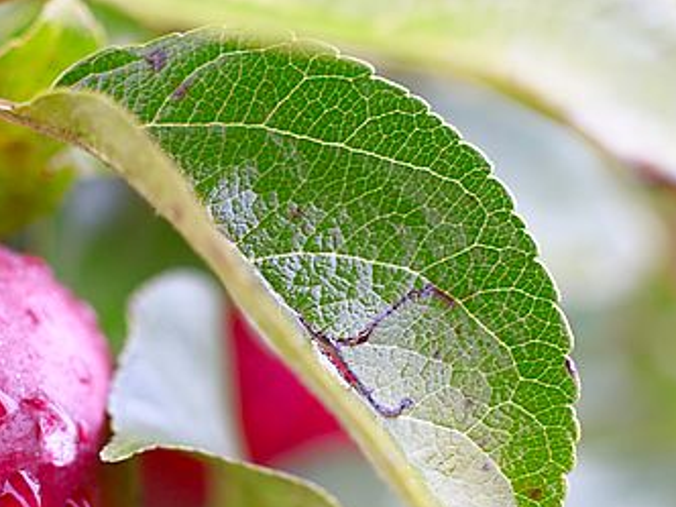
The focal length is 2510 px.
[request] For this image, determine the depth of the green leaf at (359, 271).
A: 14.4 cm B: 24.2 cm C: 67.7 cm D: 40.4 cm
[reply] B
[request] Can you tell if point (406, 343) is more than 20 cm away from the camera?
A: No B: Yes
[reply] B
[request] Could you figure out which of point (595, 102) and point (495, 493) is farther away?
A: point (595, 102) B: point (495, 493)
[reply] A
[request] For this image, determine the depth of point (334, 263).
A: 24.1 cm B: 51.5 cm
[reply] A
[request] What's the distance between point (495, 493) and the green leaf at (359, 271)?
A: 2.6 cm B: 1.3 cm
[reply] A
[request] Estimate, in the real 3D scene, the distance from point (334, 263) to point (595, 102).
A: 7.4 cm B: 2.9 cm C: 4.6 cm D: 1.8 cm
[reply] C
